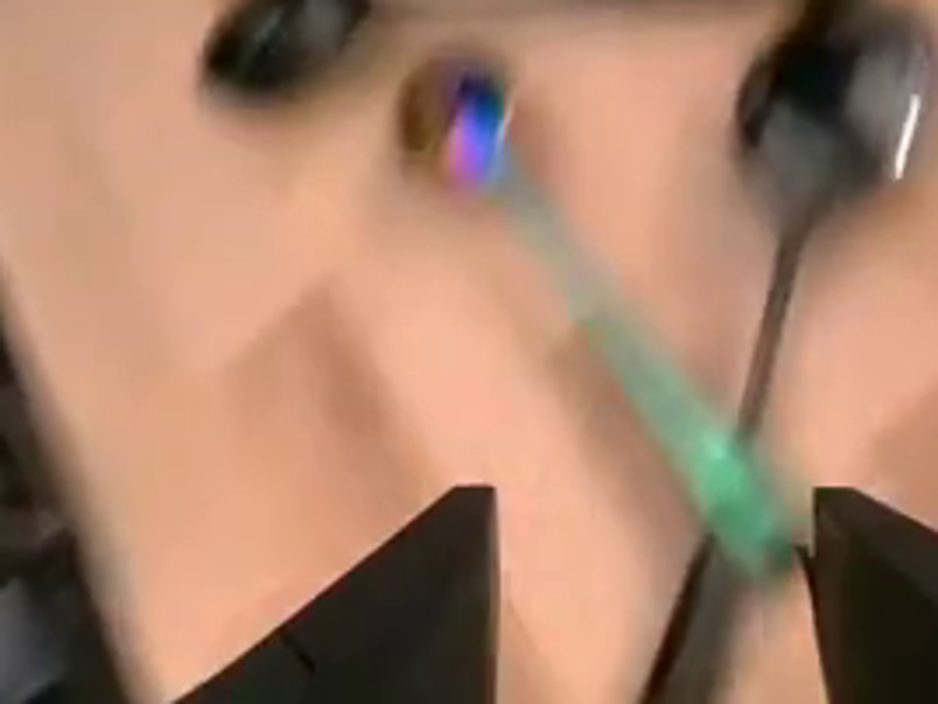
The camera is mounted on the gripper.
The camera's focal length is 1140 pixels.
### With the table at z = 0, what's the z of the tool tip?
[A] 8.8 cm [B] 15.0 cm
B

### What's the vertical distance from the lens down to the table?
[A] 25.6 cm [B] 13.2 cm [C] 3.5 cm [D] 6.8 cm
A

